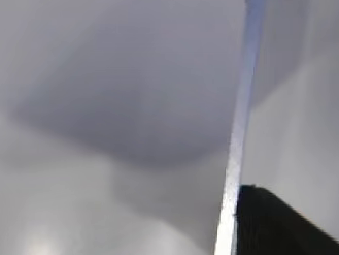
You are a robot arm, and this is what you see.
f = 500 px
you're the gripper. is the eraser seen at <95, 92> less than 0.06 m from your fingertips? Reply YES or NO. YES
